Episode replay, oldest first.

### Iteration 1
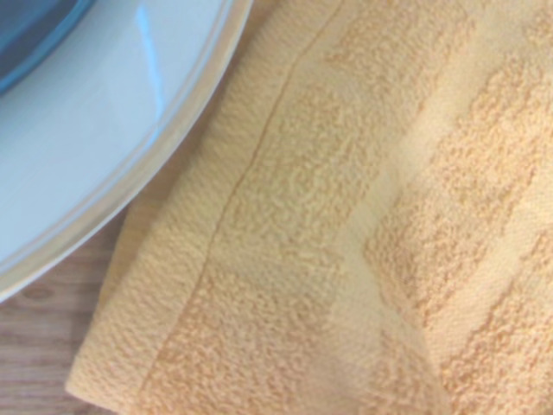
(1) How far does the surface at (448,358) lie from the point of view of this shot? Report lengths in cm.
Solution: 14.9 cm
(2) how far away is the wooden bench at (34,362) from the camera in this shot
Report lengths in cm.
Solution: 12.4 cm
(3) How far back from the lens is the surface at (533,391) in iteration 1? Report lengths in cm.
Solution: 15.7 cm

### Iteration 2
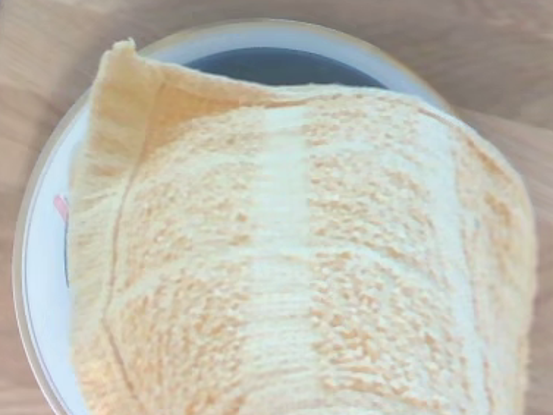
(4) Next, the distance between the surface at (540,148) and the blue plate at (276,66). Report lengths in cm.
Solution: 15.8 cm
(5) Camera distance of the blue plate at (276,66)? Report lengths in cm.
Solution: 45.8 cm
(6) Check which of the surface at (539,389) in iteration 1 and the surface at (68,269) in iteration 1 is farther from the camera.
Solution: the surface at (539,389) in iteration 1
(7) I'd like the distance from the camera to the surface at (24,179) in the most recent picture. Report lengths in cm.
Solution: 46.2 cm
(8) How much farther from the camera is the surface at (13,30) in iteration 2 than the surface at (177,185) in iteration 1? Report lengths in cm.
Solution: 33.6 cm
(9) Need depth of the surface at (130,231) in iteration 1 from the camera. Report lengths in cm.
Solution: 12.7 cm
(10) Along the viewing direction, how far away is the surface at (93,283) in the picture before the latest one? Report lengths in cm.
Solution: 12.9 cm
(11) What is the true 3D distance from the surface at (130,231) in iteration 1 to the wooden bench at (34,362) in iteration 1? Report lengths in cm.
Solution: 3.8 cm
